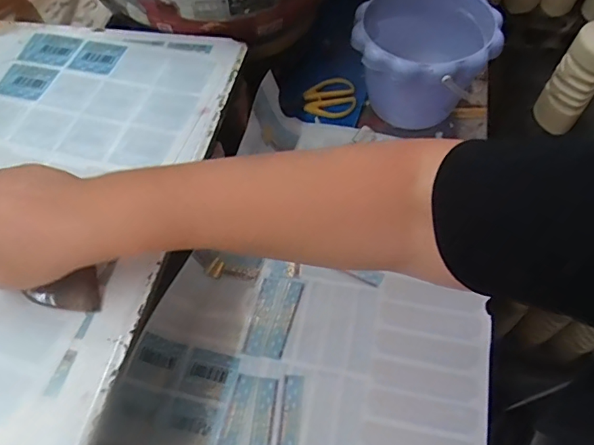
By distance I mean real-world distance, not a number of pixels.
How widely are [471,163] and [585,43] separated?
0.679 meters

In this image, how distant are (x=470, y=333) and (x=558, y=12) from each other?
1.171 m

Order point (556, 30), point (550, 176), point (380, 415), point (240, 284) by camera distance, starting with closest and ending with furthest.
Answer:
point (550, 176)
point (380, 415)
point (240, 284)
point (556, 30)

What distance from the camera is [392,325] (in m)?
0.450

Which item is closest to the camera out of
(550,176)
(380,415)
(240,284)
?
(550,176)

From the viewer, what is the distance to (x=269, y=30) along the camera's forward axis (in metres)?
0.505

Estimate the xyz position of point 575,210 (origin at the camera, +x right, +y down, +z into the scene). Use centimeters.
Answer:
(18.0, -0.7, 30.5)

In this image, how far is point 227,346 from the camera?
0.448 meters

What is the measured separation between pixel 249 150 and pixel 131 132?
0.123 m

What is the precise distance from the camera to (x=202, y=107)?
0.444 metres

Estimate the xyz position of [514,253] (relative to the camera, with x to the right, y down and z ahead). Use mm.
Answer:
(164, 24, 353)

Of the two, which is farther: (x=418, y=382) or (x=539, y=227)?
(x=418, y=382)

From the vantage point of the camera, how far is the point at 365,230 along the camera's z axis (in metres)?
0.302

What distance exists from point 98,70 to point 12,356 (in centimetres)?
28.8

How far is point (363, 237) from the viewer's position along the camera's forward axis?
0.305 meters

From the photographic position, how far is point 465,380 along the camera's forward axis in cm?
41.9

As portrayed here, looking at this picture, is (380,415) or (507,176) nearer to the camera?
(507,176)

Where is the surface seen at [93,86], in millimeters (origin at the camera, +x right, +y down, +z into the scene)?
(-196, -129, 468)

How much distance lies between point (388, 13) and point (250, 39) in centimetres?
22.0

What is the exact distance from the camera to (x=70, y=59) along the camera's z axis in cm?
49.4

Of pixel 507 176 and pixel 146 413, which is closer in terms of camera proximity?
pixel 507 176

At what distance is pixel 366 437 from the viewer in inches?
15.58

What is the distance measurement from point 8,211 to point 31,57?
0.896ft
